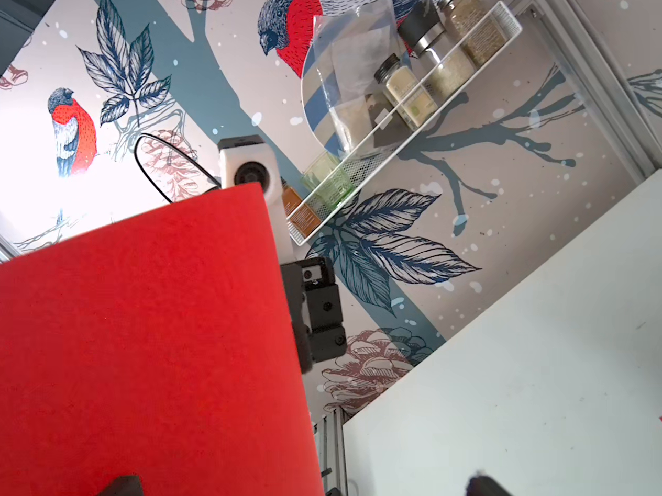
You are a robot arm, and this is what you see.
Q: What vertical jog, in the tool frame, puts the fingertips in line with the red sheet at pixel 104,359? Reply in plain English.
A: It's 3.4 cm up.
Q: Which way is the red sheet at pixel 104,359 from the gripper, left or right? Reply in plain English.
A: Left, that's it.
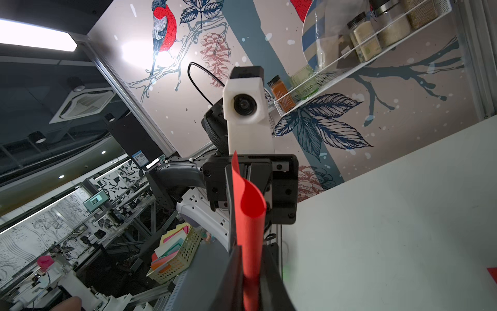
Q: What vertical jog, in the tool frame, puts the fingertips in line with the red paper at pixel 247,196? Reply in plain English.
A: It's 4.3 cm up.
